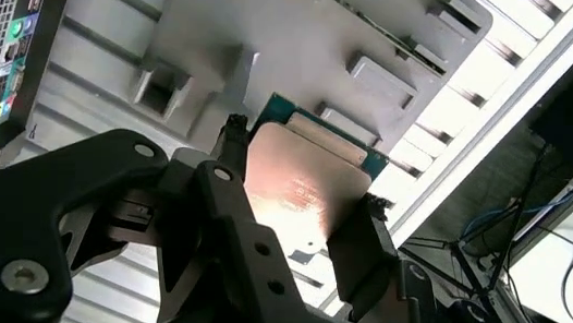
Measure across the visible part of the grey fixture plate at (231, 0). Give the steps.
Actual size ≈ 24.0 cm
Edge pixels: (157, 26), (465, 58)
Size in pixels = √((465 - 157)² + (58 - 26)²) = 310 px
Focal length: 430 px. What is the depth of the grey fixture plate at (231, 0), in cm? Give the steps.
Distance = focal length × actual size / size in pixels = 430 × 24.0 / 310 = 33.3 cm
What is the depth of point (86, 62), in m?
0.350
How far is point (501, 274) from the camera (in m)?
1.190
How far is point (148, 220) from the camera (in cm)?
10.4
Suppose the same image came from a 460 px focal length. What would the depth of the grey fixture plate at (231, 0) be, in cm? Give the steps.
Distance = focal length × actual size / size in pixels = 460 × 24.0 / 310 = 35.6 cm
